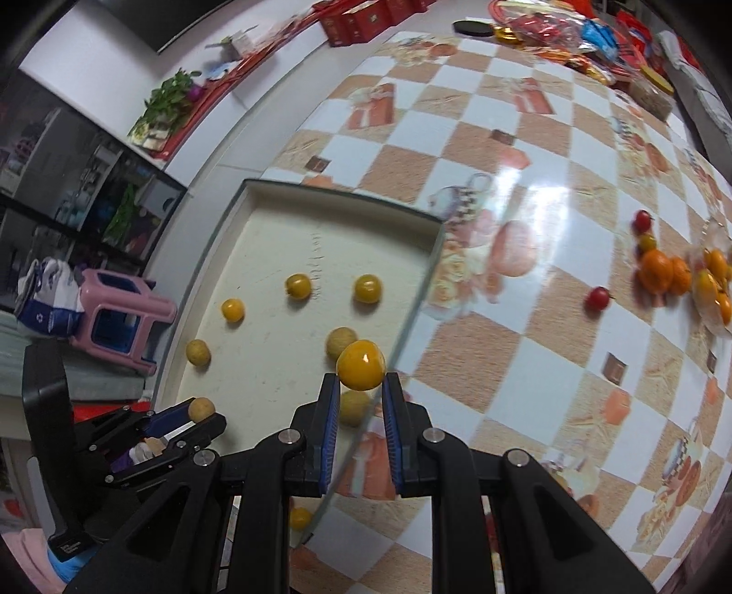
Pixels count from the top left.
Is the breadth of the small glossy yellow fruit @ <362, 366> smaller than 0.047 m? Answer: yes
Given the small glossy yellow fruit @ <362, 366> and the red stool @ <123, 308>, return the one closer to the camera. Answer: the small glossy yellow fruit
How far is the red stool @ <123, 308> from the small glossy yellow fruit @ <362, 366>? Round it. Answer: 1.21 m
